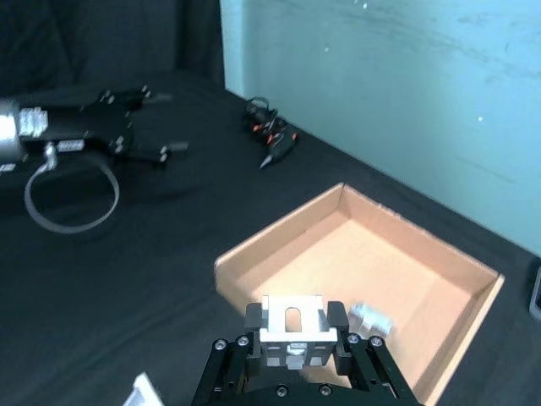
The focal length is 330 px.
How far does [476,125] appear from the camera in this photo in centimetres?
64.7

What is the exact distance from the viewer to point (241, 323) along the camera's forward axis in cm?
30.5

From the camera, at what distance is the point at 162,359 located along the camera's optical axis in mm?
274

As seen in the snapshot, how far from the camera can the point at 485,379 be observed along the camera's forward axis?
0.937ft

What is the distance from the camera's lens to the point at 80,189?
42.9 cm

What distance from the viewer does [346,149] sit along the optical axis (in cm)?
91.2

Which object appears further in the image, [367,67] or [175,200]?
[367,67]

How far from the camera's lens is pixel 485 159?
2.156ft

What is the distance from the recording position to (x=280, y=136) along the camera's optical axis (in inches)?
21.04

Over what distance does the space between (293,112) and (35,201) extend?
756mm

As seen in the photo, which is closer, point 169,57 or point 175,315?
point 175,315

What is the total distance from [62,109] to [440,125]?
68.0 centimetres

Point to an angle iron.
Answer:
[292, 323]

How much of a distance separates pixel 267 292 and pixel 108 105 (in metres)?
0.253

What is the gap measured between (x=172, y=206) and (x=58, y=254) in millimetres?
132

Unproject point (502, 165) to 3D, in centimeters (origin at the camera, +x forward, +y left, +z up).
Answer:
(63.9, -45.1, 7.5)

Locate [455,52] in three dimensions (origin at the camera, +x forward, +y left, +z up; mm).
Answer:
(627, -352, 287)

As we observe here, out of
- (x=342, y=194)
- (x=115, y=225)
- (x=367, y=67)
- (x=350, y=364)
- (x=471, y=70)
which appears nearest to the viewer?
(x=350, y=364)
